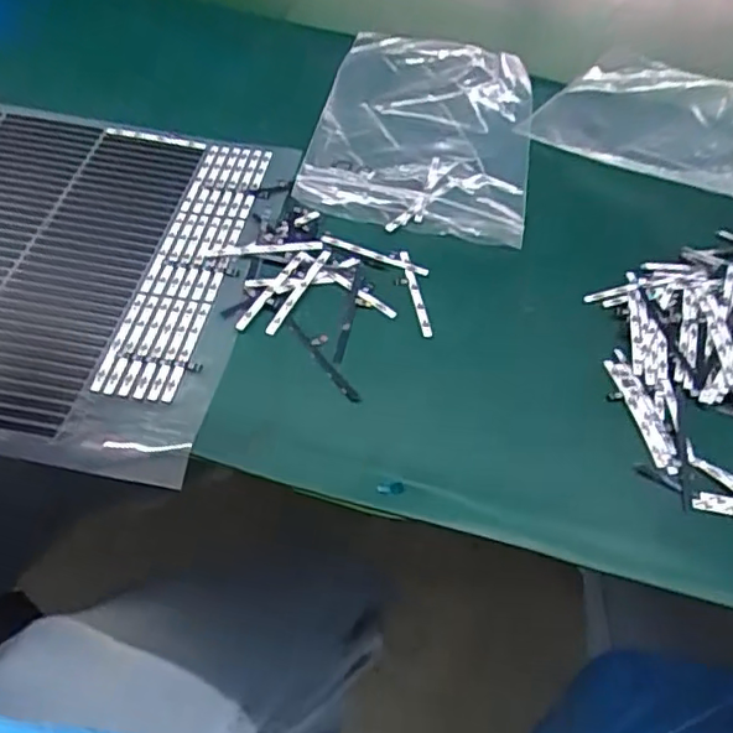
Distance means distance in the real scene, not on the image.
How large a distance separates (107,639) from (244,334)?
0.217m

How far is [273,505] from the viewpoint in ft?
3.062

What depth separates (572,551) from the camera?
28.0cm

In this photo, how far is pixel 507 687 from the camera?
2.891 feet

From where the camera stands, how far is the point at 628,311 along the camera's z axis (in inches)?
14.51

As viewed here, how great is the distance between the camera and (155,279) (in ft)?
1.179

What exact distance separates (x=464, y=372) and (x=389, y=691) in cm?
69.5

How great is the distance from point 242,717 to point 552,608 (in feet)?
1.801

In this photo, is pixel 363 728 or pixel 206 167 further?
pixel 363 728

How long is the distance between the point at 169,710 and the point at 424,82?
16.57 inches

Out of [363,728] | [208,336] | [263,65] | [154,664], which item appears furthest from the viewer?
[363,728]

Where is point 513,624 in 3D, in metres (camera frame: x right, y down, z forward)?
(0.184, 0.325, 0.904)

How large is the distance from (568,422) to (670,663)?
0.797 feet

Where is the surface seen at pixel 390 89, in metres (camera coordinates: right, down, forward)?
(0.016, -0.181, 0.470)

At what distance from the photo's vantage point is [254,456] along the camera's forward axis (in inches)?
11.64

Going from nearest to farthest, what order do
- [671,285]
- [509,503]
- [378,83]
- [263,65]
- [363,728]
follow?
[509,503], [671,285], [378,83], [263,65], [363,728]

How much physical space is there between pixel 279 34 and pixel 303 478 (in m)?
0.364

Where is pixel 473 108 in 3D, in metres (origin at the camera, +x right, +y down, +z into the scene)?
(0.068, -0.164, 0.455)

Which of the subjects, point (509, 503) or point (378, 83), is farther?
point (378, 83)

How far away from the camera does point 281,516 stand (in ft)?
3.095

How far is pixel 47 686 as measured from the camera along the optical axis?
412 mm

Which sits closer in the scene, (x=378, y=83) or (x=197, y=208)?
(x=197, y=208)

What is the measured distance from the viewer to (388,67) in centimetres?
47.3
